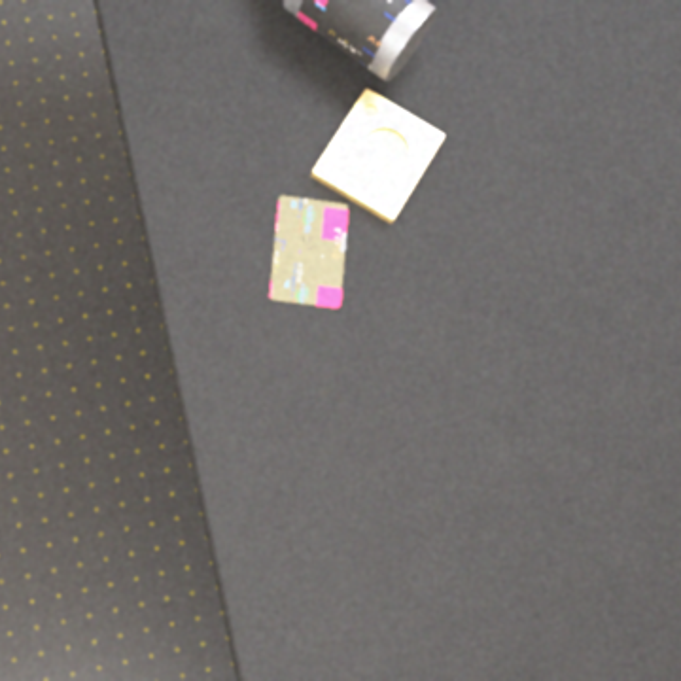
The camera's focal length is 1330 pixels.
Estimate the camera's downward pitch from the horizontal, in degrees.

69

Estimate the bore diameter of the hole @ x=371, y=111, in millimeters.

12

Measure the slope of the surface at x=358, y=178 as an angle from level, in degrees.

0

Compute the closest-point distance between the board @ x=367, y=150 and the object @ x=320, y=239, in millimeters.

6

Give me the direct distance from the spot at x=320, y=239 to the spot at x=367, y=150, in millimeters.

87

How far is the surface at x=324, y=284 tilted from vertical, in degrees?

90

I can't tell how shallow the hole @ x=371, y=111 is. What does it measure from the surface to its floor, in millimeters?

4

